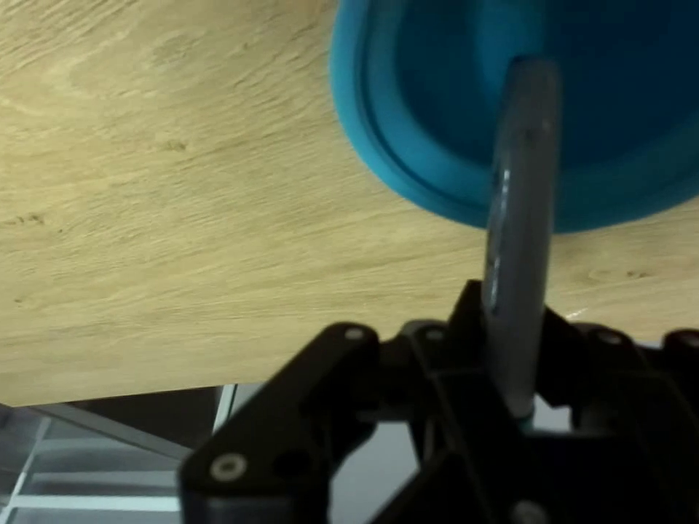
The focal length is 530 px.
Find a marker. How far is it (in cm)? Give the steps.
Location: (524, 182)
Edges: (487, 234), (550, 241)
Size in pixels = sqrt((550 - 487)^2 + (241 - 234)^2) = 63 px
Actual size ≈ 1.4 cm
Depth = focal length * actual size / size in pixels = 530 * 1.4 / 63 = 11.8 cm
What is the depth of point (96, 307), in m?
0.39
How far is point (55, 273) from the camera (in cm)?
35.4
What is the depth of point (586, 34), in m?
0.14
